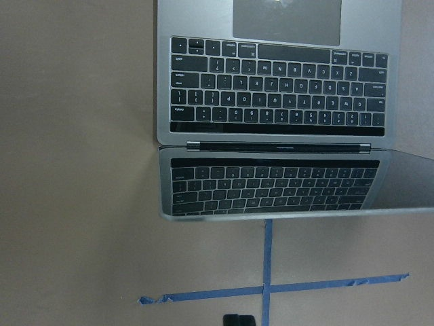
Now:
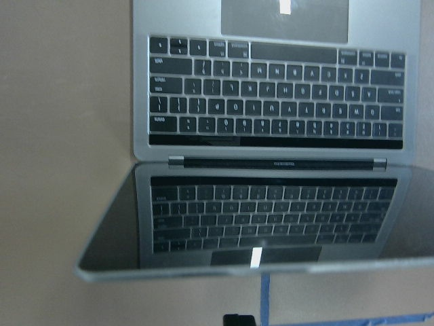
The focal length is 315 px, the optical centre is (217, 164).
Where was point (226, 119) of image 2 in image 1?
[236, 109]
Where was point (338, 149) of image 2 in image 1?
[330, 136]
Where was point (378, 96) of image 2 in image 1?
[364, 90]
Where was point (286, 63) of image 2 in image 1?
[287, 61]
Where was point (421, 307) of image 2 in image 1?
[398, 270]
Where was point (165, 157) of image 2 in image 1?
[184, 142]
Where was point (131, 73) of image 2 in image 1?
[154, 69]
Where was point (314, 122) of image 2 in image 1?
[311, 112]
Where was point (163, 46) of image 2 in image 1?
[183, 46]
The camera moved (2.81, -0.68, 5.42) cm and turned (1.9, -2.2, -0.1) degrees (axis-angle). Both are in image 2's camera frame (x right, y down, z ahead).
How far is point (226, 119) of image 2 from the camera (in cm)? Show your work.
Match in image 1: (236, 109)
Lens distortion: small
Without the rotation = (236, 109) rotated by (-1.9, 2.2, 0.1) degrees = (248, 120)
Disparity in x = 248 - 226 = 22 px
Pixels from centre = 248 - 217 = 31 px
Depth = (focal length * move right - pixels from centre * move ahead) / disparity = (315 * 2.81 - 31 * 5.42) / 22 = (885.15 - 168.02) / 22 = 717.13 / 22 = 32.6 cm
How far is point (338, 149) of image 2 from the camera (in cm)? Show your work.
Match in image 1: (330, 136)
Lens distortion: small
Without the rotation = (330, 136) rotated by (-1.9, 2.2, 0.1) degrees = (344, 146)
Disparity in x = 344 - 338 = 6 px, too small to triangulate
Depth: about 33.9 cm
